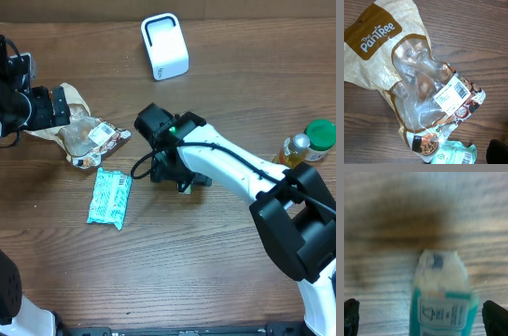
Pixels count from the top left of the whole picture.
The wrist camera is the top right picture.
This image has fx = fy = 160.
> In which direction and by how much should the end effector translate sideways to align with the snack bag @ column 413, row 84 (centimeters)?
right: 0.7
> how far ahead along the gripper direction is the snack bag @ column 413, row 84
In centimeters, please.
13.9
